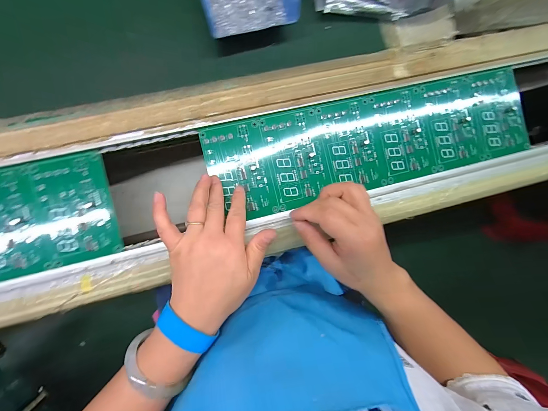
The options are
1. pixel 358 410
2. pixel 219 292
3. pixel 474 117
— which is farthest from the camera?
pixel 474 117

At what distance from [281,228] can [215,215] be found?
8.4 centimetres

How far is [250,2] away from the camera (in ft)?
0.98

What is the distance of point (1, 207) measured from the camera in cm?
28.3

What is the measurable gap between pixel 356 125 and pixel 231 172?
178 millimetres

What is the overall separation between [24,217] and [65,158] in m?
0.08

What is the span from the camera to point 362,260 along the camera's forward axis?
0.24m

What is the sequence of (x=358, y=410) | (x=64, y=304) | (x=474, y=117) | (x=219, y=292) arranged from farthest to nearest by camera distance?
(x=474, y=117)
(x=64, y=304)
(x=219, y=292)
(x=358, y=410)

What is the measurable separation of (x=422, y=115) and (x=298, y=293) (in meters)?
0.30

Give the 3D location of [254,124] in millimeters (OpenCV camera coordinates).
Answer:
(-25, -103, 319)

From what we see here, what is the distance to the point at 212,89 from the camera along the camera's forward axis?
301 mm

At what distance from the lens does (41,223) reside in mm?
287

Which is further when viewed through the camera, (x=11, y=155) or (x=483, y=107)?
(x=483, y=107)

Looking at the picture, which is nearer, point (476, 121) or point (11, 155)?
point (11, 155)

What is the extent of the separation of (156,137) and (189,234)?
137 millimetres

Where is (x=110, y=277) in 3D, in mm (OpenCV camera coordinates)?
(-185, 81, 285)

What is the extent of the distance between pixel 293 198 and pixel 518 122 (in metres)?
0.36

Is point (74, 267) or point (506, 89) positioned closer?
point (74, 267)

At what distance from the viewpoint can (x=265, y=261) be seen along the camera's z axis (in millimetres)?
456

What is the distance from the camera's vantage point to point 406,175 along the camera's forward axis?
34.5cm

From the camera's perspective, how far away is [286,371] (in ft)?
0.69

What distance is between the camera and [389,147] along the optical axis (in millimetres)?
345

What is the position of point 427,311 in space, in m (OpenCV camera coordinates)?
(0.179, 0.124, 0.293)
